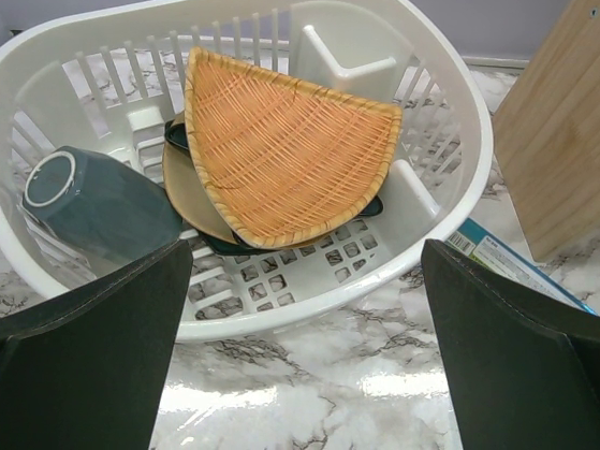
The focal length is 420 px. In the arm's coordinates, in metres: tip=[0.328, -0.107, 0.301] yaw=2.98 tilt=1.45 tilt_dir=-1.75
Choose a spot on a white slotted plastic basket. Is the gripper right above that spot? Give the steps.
White slotted plastic basket: at (88, 80)
Going straight down, the gripper lands at: (279, 383)
Gap right in the picture: about -0.203 m
Gap up in the picture: about 0.251 m
Picture right, in the arm's axes = (cos(yaw), sin(yaw)) = (cos(2.98), sin(2.98)) = (-0.987, 0.161)
Picture up, in the arm's axes = (-sin(yaw), cos(yaw)) = (-0.161, -0.987)
Move = gap right * picture right + gap up * picture up = -0.203 * (-0.987, 0.161) + 0.251 * (-0.161, -0.987) = (0.160, -0.280) m
Goal = tip + move = (0.328, -0.107) + (0.160, -0.280) = (0.488, -0.387) m
Length of the move = sqrt(0.160^2 + (-0.280)^2) = 0.322 m
Lined up (within 0.02 m)? 0.322 >= 0.02, so no
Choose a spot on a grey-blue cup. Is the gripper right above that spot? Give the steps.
Grey-blue cup: at (88, 198)
Going straight down, the gripper lands at: (279, 383)
Gap right in the picture: about -0.152 m
Gap up in the picture: about 0.103 m
Picture right, in the arm's axes = (cos(yaw), sin(yaw)) = (cos(2.98), sin(2.98)) = (-0.987, 0.161)
Picture up, in the arm's axes = (-sin(yaw), cos(yaw)) = (-0.161, -0.987)
Move = gap right * picture right + gap up * picture up = -0.152 * (-0.987, 0.161) + 0.103 * (-0.161, -0.987) = (0.133, -0.126) m
Goal = tip + move = (0.328, -0.107) + (0.133, -0.126) = (0.461, -0.233) m
Length of the move = sqrt(0.133^2 + (-0.126)^2) = 0.183 m
Lined up (within 0.02 m)? 0.183 >= 0.02, so no
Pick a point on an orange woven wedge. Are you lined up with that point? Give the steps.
Orange woven wedge: at (293, 154)
Going straight down, the gripper lands at: (279, 383)
Gap right in the picture: about 0.002 m
Gap up in the picture: about 0.208 m
Picture right, in the arm's axes = (cos(yaw), sin(yaw)) = (cos(2.98), sin(2.98)) = (-0.987, 0.161)
Picture up, in the arm's axes = (-sin(yaw), cos(yaw)) = (-0.161, -0.987)
Move = gap right * picture right + gap up * picture up = 0.002 * (-0.987, 0.161) + 0.208 * (-0.161, -0.987) = (-0.035, -0.205) m
Goal = tip + move = (0.328, -0.107) + (-0.035, -0.205) = (0.293, -0.312) m
Length of the move = sqrt((-0.035)^2 + (-0.205)^2) = 0.208 m
Lined up (within 0.02 m)? 0.208 >= 0.02, so no
